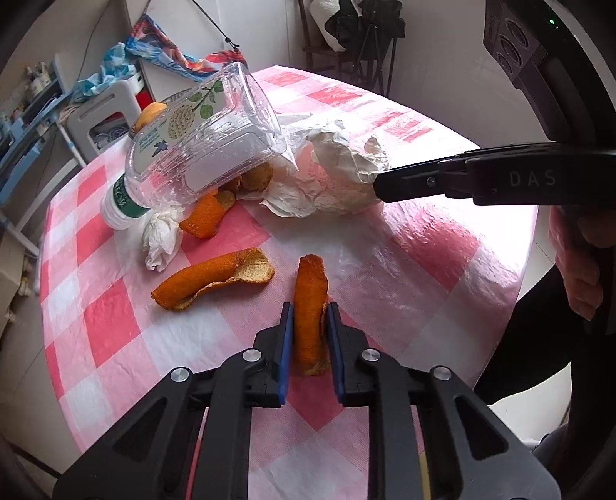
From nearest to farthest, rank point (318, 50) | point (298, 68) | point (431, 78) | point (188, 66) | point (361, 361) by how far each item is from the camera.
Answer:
point (361, 361)
point (188, 66)
point (431, 78)
point (318, 50)
point (298, 68)

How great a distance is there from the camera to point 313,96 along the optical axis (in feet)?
0.882

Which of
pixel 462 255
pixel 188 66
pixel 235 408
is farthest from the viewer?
pixel 188 66

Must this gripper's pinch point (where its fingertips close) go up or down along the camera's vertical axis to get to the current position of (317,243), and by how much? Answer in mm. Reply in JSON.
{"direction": "up", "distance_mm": 39}

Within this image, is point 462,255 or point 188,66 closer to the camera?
point 462,255

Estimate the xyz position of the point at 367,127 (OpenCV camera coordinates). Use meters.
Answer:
(0.066, -0.130, 0.223)

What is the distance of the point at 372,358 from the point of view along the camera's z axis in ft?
0.242

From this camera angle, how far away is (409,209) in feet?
0.534

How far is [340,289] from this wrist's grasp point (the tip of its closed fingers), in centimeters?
2.4

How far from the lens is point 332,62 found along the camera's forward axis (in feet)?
3.399

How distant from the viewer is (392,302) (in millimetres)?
128

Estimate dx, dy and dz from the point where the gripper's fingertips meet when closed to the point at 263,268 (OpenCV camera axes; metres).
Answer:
(-0.025, -0.024, 0.008)

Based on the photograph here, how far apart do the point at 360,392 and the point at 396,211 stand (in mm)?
132

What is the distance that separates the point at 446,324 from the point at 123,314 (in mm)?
212

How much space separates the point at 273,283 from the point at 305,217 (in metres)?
0.053

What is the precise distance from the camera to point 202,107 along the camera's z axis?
102 millimetres

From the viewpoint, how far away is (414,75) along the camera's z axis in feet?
2.945

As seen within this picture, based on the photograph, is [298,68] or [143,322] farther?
[298,68]

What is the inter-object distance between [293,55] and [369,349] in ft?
4.884

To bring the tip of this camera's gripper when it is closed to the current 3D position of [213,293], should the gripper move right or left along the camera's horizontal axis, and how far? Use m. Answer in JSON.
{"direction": "left", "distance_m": 0.057}

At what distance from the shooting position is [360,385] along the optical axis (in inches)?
2.65

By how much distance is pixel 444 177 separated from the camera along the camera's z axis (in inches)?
3.63

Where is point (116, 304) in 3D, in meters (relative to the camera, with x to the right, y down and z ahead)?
(-0.139, 0.040, 0.130)

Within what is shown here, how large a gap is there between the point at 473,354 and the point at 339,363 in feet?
0.312

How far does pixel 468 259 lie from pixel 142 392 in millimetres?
232

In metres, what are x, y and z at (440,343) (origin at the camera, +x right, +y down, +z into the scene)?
(0.076, 0.053, 0.112)

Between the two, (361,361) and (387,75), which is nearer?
(361,361)
